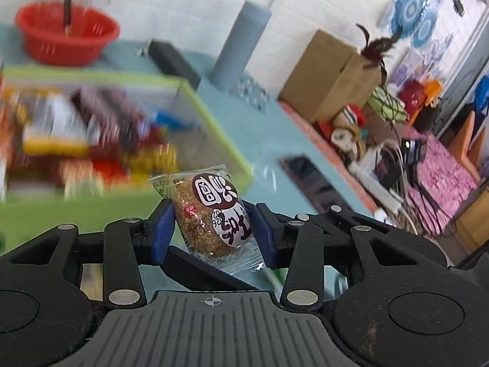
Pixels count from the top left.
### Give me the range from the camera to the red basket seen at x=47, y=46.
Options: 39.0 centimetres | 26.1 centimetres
39.0 centimetres

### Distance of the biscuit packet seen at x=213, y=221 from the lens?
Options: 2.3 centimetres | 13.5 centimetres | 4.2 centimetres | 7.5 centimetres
13.5 centimetres

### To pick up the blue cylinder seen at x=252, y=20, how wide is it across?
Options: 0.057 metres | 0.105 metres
0.057 metres

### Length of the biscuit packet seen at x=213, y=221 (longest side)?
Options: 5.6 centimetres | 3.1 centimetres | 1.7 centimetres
5.6 centimetres

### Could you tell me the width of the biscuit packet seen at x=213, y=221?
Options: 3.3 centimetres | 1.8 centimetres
3.3 centimetres

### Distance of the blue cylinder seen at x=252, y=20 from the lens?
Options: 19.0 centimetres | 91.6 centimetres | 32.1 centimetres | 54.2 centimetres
54.2 centimetres

